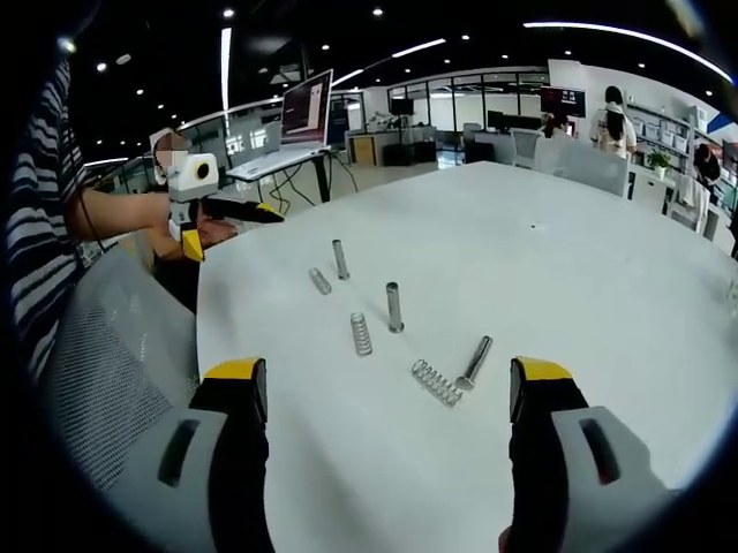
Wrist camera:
1. Find the real distance, not the image one, between the spot at (371, 99) and the monitor near (308, 106). (Unit: m) Answer in JSON.
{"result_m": 5.515}
2. Give me the depth of the monitor near (308, 106). (Unit: m) Answer in JSON.
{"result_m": 0.652}
3. Is the spot at (256, 287) at less than 0.5 metres from the camera? Answer in JSON.
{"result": true}
4. What distance separates the spot at (535, 214) from the camera (m)? Answer in JSON.
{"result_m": 0.517}
5. Please tell me the depth of the spot at (441, 182) as seen from the camera. (Unit: m) Answer in JSON.
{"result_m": 0.809}
6. Tell me the distance from the camera to the spot at (371, 99). (Unit: m) Answer in JSON.
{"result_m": 4.943}
